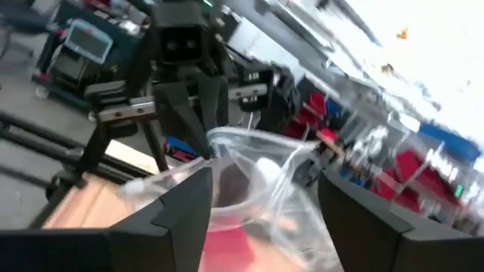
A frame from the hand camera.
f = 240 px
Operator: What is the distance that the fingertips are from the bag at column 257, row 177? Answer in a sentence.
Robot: The bag at column 257, row 177 lies roughly 7.3 cm from the fingertips.
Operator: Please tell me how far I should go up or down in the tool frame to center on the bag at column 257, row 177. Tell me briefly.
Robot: It's 3.6 cm down.
